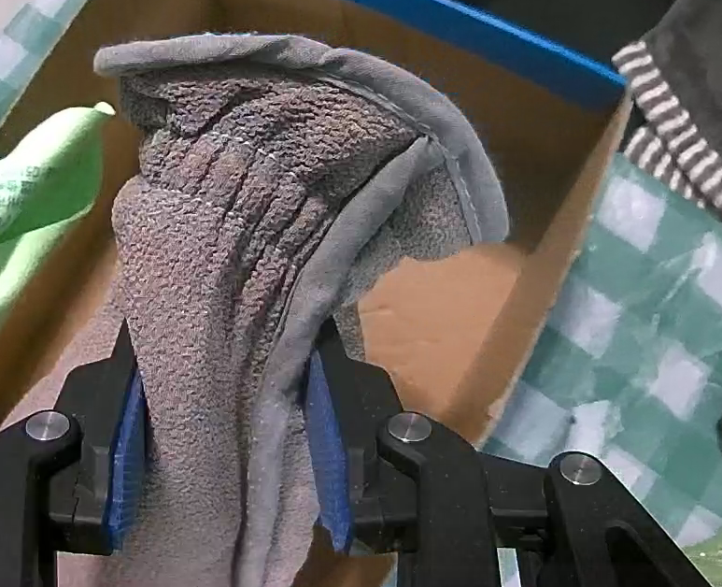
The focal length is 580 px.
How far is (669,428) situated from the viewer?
0.873 feet

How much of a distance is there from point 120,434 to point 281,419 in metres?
0.037

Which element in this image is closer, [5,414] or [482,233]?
[482,233]

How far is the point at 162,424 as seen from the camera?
0.097 m

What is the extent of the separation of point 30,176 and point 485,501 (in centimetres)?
14.0

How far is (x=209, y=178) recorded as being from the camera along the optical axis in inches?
3.68

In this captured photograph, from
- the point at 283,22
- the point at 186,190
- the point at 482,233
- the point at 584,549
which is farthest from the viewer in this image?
the point at 283,22

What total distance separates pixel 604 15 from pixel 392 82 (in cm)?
55.7

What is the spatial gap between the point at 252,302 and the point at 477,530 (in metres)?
0.056

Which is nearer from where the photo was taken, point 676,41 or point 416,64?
point 416,64

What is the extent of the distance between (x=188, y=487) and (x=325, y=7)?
8.33 inches

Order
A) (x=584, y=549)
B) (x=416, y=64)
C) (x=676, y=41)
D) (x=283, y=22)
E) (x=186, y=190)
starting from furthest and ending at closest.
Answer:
(x=676, y=41), (x=283, y=22), (x=416, y=64), (x=186, y=190), (x=584, y=549)

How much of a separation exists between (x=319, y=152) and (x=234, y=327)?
3.4cm

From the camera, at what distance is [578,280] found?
28.1 centimetres

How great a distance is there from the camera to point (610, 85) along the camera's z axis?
0.181 metres

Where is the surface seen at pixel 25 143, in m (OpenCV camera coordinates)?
(-0.097, -0.042, 0.144)

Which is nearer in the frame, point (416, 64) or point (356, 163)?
point (356, 163)

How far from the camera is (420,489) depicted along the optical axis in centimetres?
7.5

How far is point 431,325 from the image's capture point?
286 millimetres

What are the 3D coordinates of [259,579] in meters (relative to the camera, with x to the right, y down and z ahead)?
(-0.018, 0.063, 0.114)

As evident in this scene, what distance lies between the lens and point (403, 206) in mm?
113

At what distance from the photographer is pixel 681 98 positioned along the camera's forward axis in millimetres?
489

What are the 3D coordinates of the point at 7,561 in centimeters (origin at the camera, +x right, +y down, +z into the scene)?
(-3.6, 3.3, 5.1)
